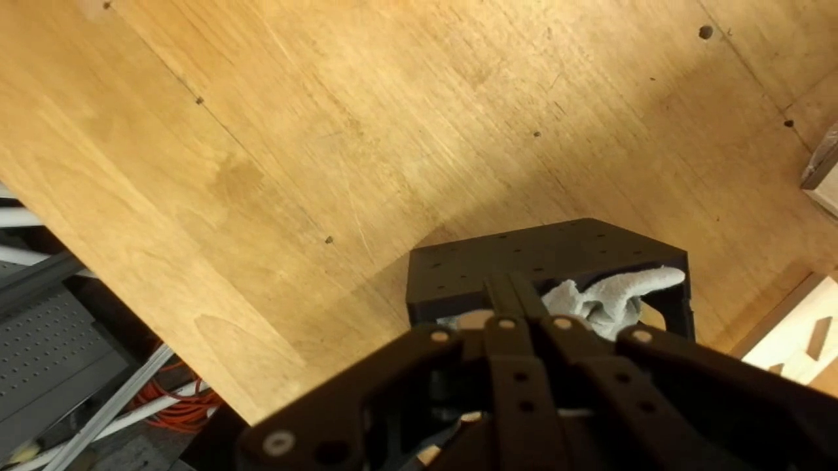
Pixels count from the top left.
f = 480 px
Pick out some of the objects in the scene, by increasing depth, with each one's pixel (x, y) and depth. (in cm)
1. gray perforated metal panel: [53, 358]; 96.1 cm
2. white metal tube: [21, 256]; 97.7 cm
3. white metal tube: [109, 411]; 114.9 cm
4. white metal tube: [143, 412]; 123.7 cm
5. orange cable: [188, 415]; 126.9 cm

